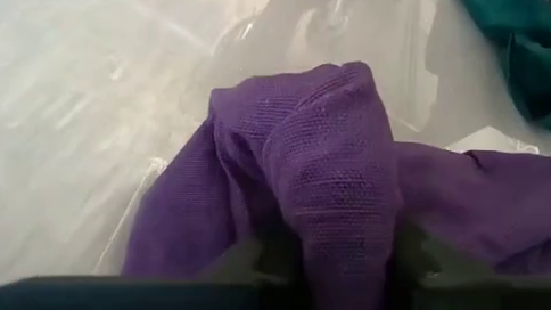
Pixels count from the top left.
(1) Camera-to-spot at <10, 139> range? Answer in mm. A rough figure will do. Leave out the unit.
Solution: 126
(2) Relative to the camera, is the spot at <416, 294> nearer than the spot at <38, 162>?
Solution: yes
(3) How far is the spot at <230, 145> from where the picture was taken? Answer in mm. A rough figure will do. Leave out the unit.
Solution: 116
(4) Which is closest to the camera between the spot at <241, 147> and the spot at <258, 254>?
Solution: spot at <258, 254>
(5) Looking at this photo, what's the depth of the spot at <141, 119>? Answer in mm. A rough figure will do. Leave out the unit.
Solution: 151
(6) Any idea how far the spot at <230, 145> is from the spot at <416, 294>? Answer in mm. A rough figure will do. Leave out the unit.
Solution: 73
(7) Between the spot at <38, 162> and the spot at <241, 147>, what's the distance? Answer in mm. A rough figure will do. Leave out the unit.
Solution: 71
